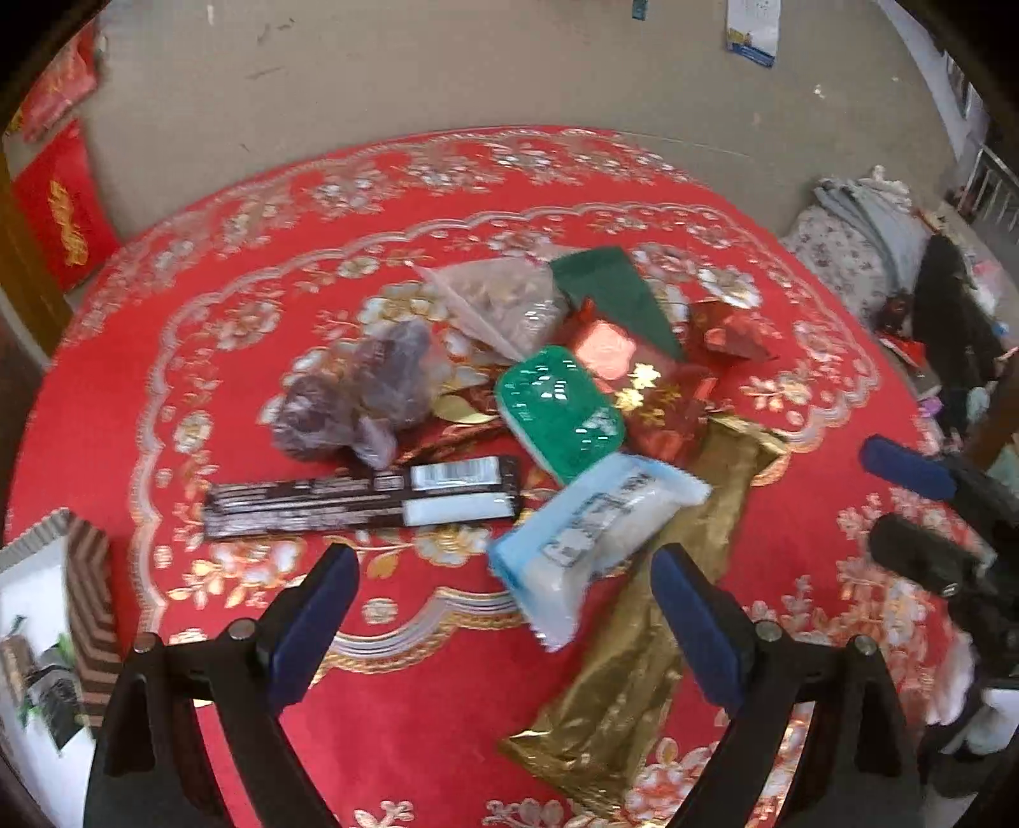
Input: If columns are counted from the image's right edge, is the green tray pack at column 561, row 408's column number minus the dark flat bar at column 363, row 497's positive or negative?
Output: negative
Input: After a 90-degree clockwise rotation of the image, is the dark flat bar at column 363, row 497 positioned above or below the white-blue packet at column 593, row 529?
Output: above
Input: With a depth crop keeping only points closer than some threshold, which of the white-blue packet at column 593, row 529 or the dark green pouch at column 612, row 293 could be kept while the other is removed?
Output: the white-blue packet
